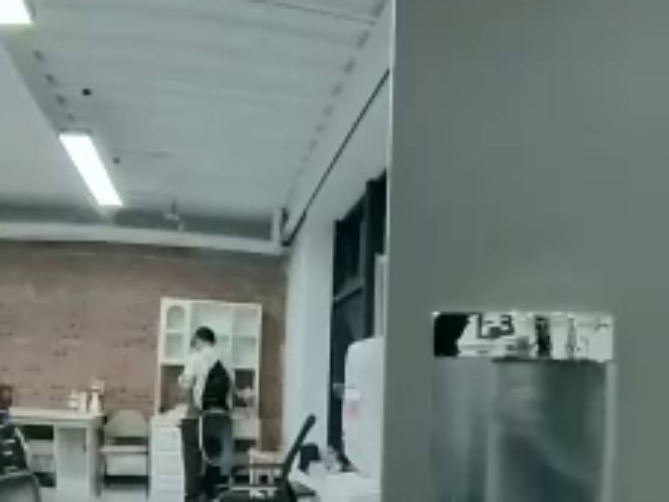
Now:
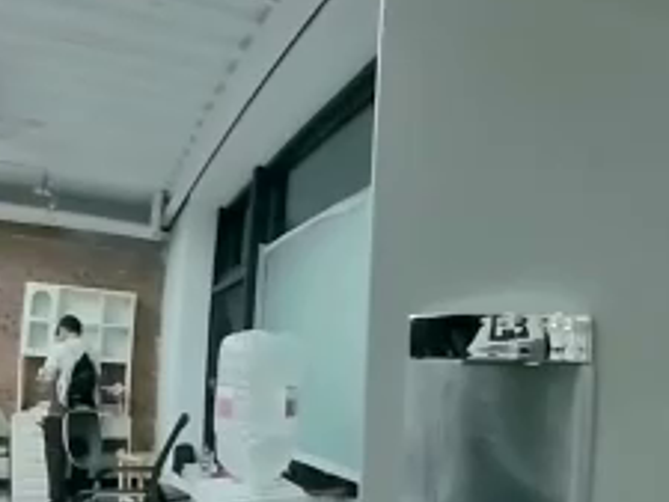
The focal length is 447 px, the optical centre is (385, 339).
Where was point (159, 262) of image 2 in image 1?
[281, 275]
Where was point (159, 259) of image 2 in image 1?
[281, 273]
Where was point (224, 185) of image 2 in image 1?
[339, 200]
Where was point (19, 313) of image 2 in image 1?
[155, 326]
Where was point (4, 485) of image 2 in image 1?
[143, 481]
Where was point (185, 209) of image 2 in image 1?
[303, 224]
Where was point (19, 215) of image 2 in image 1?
[150, 238]
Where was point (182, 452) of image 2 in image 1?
[308, 451]
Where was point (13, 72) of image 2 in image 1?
[136, 112]
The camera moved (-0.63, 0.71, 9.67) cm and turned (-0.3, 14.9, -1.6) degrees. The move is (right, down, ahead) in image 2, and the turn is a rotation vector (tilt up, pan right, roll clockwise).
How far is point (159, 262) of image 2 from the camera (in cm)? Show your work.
In image 1: (281, 275)
Lens distortion: too large to triangulate
Estimated depth ~ 415.8 cm
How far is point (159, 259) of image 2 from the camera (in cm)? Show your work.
In image 1: (281, 273)
Lens distortion: too large to triangulate
Estimated depth ~ 415.9 cm
